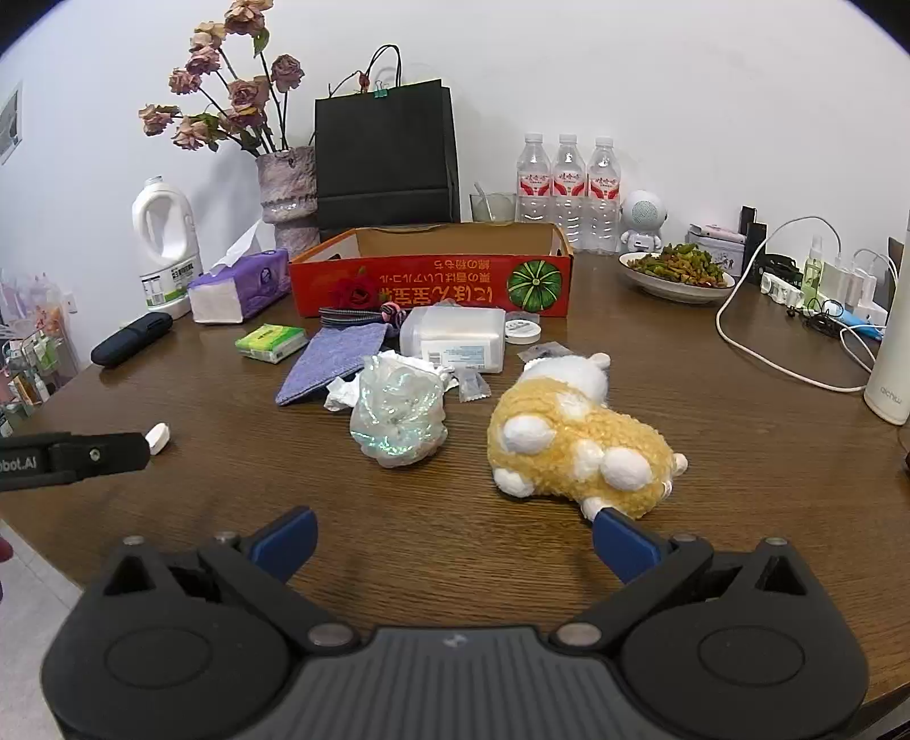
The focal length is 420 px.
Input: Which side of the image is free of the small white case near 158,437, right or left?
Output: Right.
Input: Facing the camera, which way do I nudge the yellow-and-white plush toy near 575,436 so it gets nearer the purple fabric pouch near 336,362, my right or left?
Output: Right.
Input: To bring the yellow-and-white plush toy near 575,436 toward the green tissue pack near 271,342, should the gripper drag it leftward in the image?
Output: Yes.
